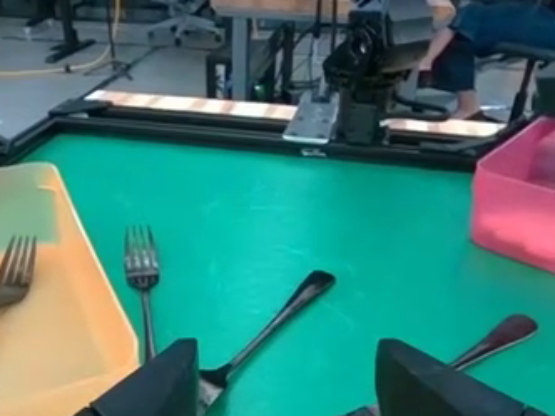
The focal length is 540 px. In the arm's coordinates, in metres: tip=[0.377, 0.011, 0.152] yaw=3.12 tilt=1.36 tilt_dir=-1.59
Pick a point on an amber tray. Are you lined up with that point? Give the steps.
Amber tray: pixel (74, 298)
Where the gripper would land, going straight down: below the image
Error right in the image: about -0.122 m
Error up in the image: about 0.225 m
Image right, in the arm's axes = (cos(yaw), sin(yaw)) = (cos(3.12), sin(3.12)) = (-1.000, 0.022)
Image up, in the arm's axes = (-sin(yaw), cos(yaw)) = (-0.022, -1.000)
Move = error right * image right + error up * image up = -0.122 * (-1.000, 0.022) + 0.225 * (-0.022, -1.000) = (0.117, -0.228) m
Goal = tip + move = (0.377, 0.011) + (0.117, -0.228) = (0.494, -0.217) m
Distance to move = sqrt(0.117^2 + (-0.228)^2) = 0.256 m
Lined up (within 0.02 m)? 0.256 >= 0.02, so no
